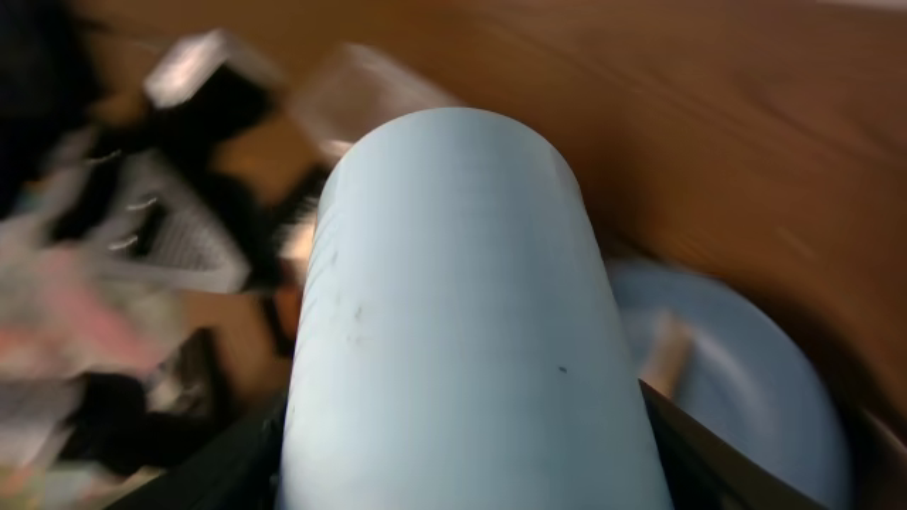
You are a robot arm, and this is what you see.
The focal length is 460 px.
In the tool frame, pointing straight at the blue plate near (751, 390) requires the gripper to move down.
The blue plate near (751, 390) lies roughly 278 mm from the fingertips.
